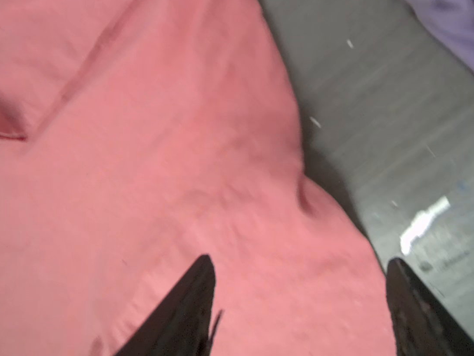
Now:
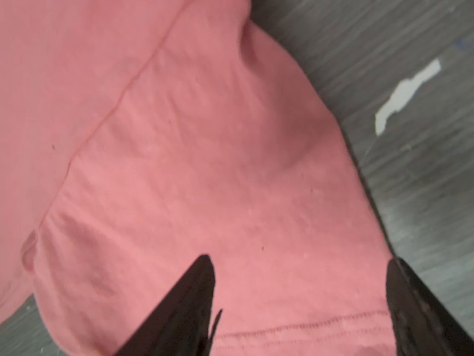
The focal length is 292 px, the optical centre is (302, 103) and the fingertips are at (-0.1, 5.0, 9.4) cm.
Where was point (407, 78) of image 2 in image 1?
[422, 210]
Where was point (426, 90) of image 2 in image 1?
[439, 220]
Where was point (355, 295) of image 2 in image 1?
out of view
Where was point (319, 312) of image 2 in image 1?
out of view
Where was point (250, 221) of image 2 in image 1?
[298, 328]
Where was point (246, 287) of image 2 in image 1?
out of view
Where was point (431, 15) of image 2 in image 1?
[437, 165]
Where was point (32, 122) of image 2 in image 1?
[107, 240]
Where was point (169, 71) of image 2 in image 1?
[234, 205]
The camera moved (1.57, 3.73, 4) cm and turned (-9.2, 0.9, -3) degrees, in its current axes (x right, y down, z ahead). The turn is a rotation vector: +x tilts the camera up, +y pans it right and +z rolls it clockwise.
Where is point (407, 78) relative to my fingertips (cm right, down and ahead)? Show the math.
Match in image 1: (422, 210)
Lens distortion: small, but non-square pixels can throw off triangulation
Estimated depth ≈ 11.0 cm
Right of the camera = (x − centre x) × depth / focal length = (407 − 302) × 11.0 / 292 = 4.0 cm
Down from the camera = (y − centre y) × depth / focal length = (78 − 103) × 11.0 / 292 = -0.9 cm
Offset = (right, down, depth) − fingertips = (4.0, -0.9, 11.0) − (-0.1, 5.0, 9.4) = (4.1, -5.9, 1.6) cm
Between the fingers? no
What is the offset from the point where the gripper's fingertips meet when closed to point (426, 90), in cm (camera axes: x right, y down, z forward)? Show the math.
Match in image 1: (439, 220)
Lens distortion: small, but non-square pixels can throw off triangulation
Estimated depth ≈ 10.9 cm
Right of the camera = (x − centre x) × depth / focal length = (426 − 302) × 10.9 / 292 = 4.6 cm
Down from the camera = (y − centre y) × depth / focal length = (90 − 103) × 10.9 / 292 = -0.5 cm
Offset = (right, down, depth) − fingertips = (4.6, -0.5, 10.9) − (-0.1, 5.0, 9.4) = (4.7, -5.5, 1.5) cm
Between the fingers? no
